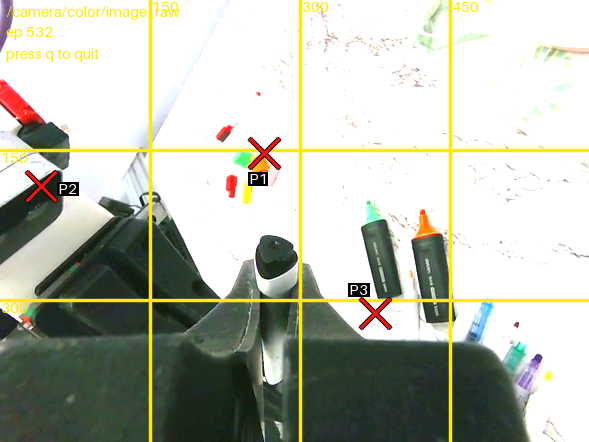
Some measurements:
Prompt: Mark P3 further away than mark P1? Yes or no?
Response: no

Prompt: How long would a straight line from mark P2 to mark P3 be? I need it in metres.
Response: approx. 0.289 m

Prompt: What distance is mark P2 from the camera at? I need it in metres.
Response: approx. 0.129 m

